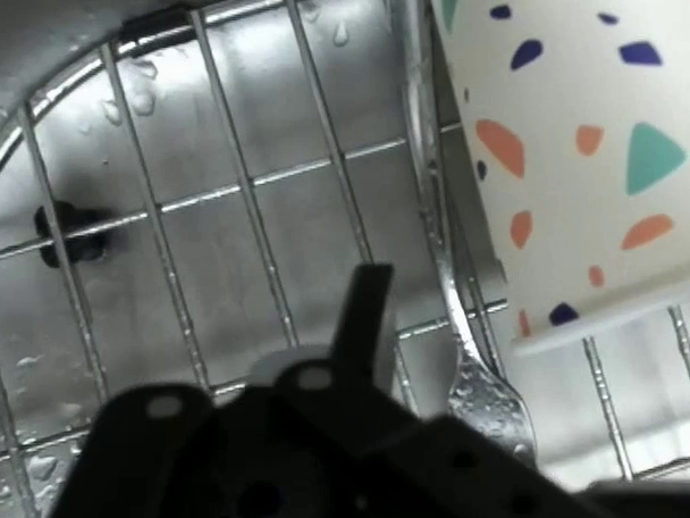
Operator: Measure the straight-line distance from the cup at pixel 613,69 to the metal utensil at pixel 437,215.
Robot: 8.1 centimetres
Operator: Guess how far the metal utensil at pixel 437,215 is from the lens.
Robot: 23.1 centimetres
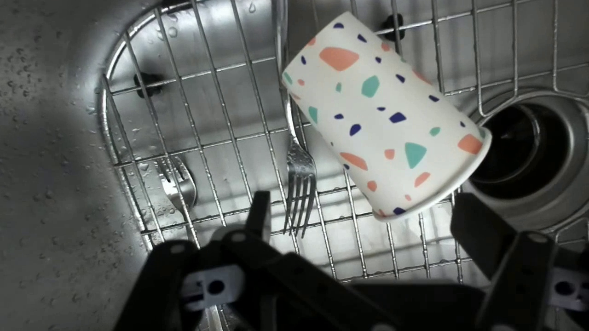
Operator: Measure the straight-line distance from the cup at pixel 386,120 to the drain at pixel 511,142.
Robot: 22.8 centimetres
Operator: Guess how far the fork at pixel 301,169 is from the lens.
Robot: 26.9 centimetres
